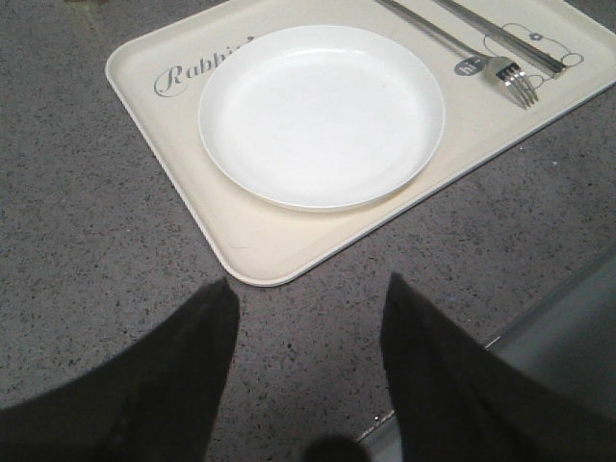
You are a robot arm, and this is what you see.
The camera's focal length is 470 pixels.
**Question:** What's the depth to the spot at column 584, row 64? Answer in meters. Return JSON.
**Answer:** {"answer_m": 0.387}

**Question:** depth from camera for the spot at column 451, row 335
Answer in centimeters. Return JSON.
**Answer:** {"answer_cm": 9.2}

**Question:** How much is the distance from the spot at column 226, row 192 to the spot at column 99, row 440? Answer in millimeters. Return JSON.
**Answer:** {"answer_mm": 281}

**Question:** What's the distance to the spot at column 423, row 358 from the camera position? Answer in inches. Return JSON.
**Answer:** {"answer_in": 3.7}

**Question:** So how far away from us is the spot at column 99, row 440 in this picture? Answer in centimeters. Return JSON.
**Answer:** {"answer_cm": 6.0}

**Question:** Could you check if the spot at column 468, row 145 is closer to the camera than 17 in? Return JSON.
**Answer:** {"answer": true}

